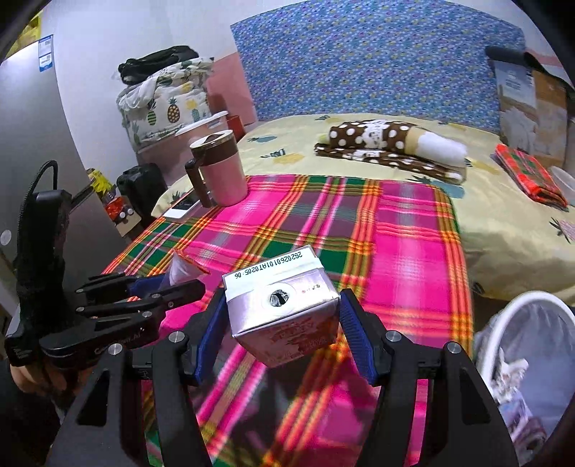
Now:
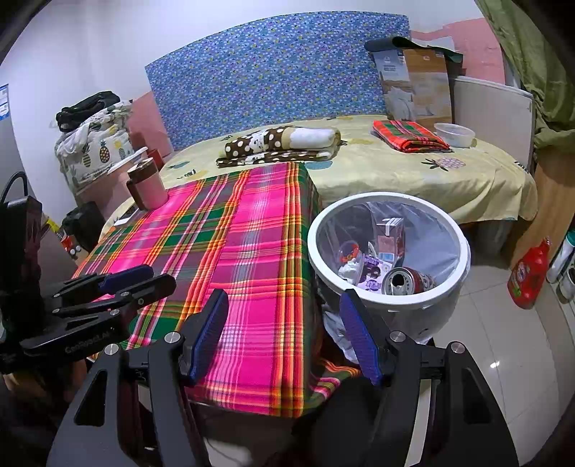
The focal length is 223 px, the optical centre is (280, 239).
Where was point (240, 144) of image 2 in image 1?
[350, 132]
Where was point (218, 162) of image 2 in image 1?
[317, 148]
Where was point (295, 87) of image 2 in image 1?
[408, 78]
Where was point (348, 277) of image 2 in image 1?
hidden
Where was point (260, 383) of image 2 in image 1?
out of view
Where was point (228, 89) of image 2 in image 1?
[329, 63]
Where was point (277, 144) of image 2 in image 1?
[399, 145]
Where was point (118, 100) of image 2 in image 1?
[195, 55]
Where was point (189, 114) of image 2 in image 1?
[281, 84]
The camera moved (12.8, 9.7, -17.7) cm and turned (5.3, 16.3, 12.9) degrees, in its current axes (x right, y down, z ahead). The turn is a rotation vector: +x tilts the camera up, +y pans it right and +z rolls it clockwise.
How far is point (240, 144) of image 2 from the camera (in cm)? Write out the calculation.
In image 1: (350, 132)
Lens distortion: too large to triangulate
Estimated depth ≈ 85.6 cm
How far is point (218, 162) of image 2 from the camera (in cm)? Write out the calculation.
In image 1: (317, 148)
Lens distortion: too large to triangulate
Estimated depth ≈ 90.8 cm
